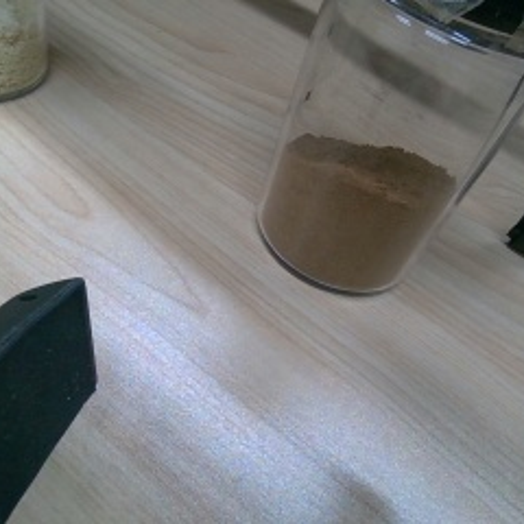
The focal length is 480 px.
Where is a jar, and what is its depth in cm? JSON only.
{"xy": [422, 73], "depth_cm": 10.4}
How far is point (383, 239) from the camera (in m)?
0.137
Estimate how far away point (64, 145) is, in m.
0.167
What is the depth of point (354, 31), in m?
0.107
